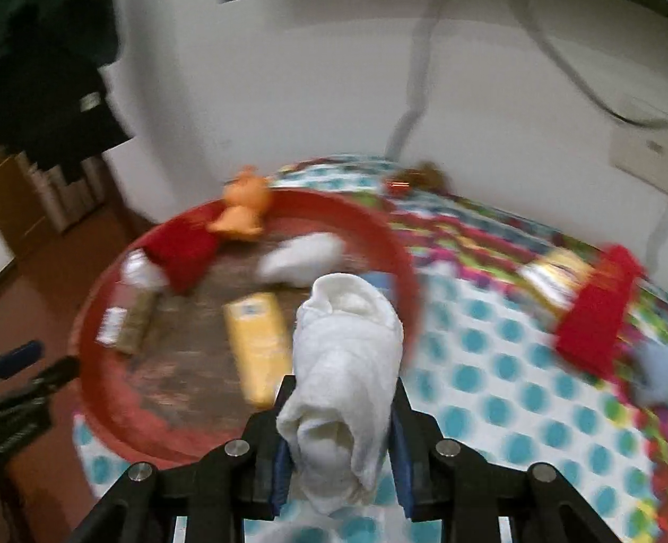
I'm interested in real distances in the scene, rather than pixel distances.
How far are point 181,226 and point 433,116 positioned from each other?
0.335m

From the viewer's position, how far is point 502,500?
0.056m

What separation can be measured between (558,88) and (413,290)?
0.284 meters

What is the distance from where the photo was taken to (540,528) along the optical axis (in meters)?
0.042

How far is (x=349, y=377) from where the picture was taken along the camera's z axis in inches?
3.56

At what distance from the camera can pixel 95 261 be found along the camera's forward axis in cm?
159.3

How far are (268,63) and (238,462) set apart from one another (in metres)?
0.606

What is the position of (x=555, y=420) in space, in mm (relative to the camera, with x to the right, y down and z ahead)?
(163, 105, 180)

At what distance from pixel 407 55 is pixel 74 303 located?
72.58 inches

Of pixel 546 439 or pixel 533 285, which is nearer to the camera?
pixel 546 439

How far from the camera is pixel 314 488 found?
8.9 cm

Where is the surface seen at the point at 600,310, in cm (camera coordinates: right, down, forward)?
(20.0, 2.4, 18.4)

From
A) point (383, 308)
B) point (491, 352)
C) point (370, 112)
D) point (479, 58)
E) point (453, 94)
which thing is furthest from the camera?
point (370, 112)

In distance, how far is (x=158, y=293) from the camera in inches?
12.50

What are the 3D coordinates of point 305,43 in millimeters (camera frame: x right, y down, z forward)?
(-46, -363, 424)

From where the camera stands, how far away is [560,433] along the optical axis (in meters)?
0.171

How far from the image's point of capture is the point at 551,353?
8.79 inches

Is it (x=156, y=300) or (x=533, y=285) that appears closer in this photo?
(x=533, y=285)

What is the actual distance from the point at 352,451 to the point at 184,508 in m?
0.051

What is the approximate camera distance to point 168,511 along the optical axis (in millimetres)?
57

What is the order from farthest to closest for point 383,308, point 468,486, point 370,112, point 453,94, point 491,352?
1. point 370,112
2. point 453,94
3. point 491,352
4. point 383,308
5. point 468,486

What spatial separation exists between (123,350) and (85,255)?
2.023 m

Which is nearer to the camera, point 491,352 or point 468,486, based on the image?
point 468,486
